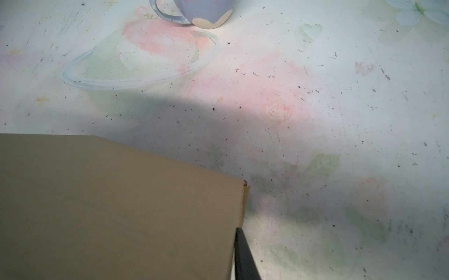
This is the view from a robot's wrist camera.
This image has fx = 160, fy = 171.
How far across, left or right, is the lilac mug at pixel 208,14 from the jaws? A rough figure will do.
0.03 m left
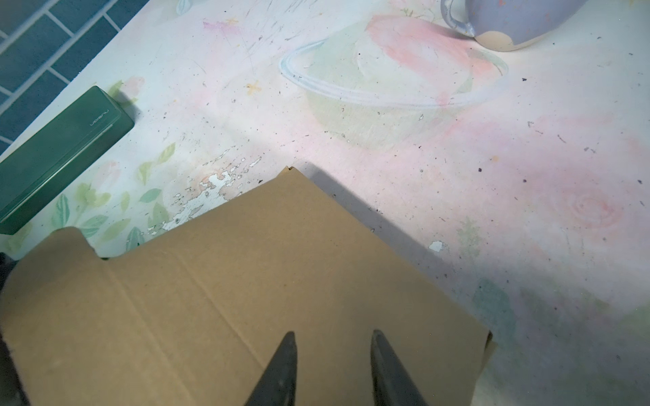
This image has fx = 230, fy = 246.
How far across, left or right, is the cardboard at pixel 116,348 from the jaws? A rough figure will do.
0.10 m left
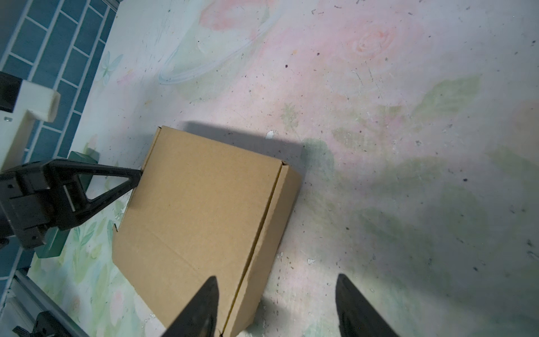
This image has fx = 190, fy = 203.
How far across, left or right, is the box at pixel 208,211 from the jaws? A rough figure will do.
0.06 m left
